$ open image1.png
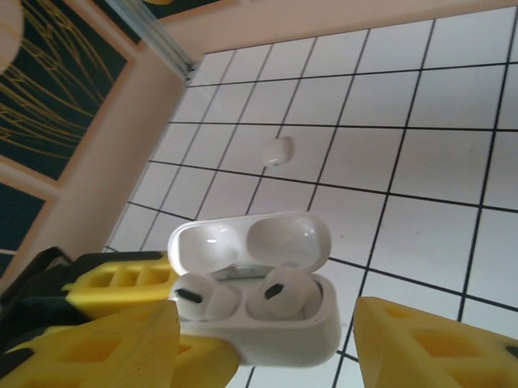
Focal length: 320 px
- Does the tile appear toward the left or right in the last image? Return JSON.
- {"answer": "right"}
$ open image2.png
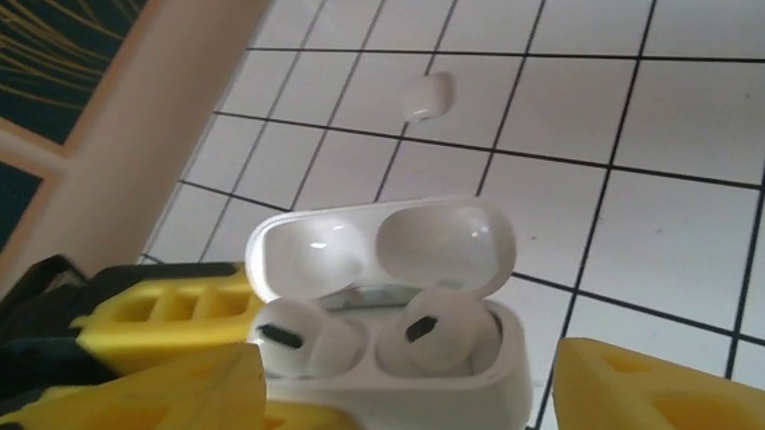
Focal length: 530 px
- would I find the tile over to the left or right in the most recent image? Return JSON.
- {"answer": "right"}
